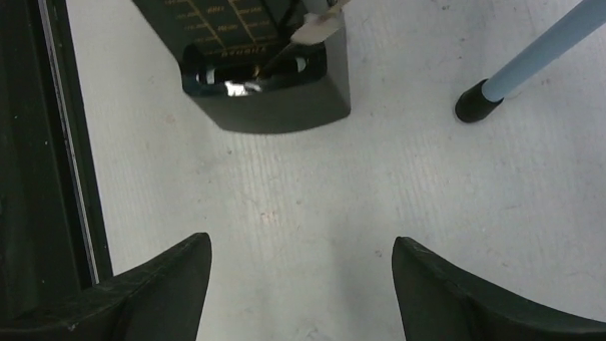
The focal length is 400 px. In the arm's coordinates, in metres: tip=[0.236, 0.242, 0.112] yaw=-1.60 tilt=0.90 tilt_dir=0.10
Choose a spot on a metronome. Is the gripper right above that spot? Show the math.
Metronome: pixel (224, 13)
Spot straight below the gripper: (331, 229)
Gap right in the image ≈ -0.036 m
Gap up in the image ≈ 0.099 m
Image right, in the arm's axes = (cos(yaw), sin(yaw)) = (cos(-1.60), sin(-1.60)) = (-0.029, -1.000)
Image up, in the arm's axes = (-sin(yaw), cos(yaw)) = (1.000, -0.029)
Move = gap right × image right + gap up × image up = -0.036 × (-0.029, -1.000) + 0.099 × (1.000, -0.029) = (0.100, 0.033) m
New position = tip + move = (0.236, 0.242) + (0.100, 0.033) = (0.336, 0.275) m
Length of the move = √(0.100² + 0.033²) = 0.105 m
Lined up (within 0.02 m)? 0.105 ≥ 0.02, so no
